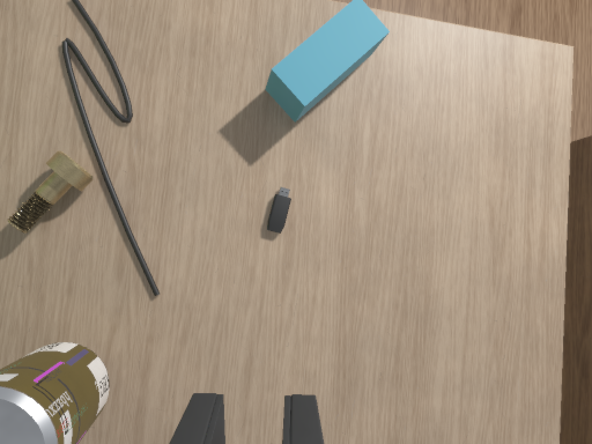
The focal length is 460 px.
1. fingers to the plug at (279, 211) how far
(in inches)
10.3
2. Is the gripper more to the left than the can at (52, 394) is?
no
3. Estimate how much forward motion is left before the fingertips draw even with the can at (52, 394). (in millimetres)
114
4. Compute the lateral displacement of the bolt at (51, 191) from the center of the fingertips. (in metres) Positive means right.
-0.164
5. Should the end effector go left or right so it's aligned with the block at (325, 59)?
right
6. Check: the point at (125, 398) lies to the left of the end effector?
yes
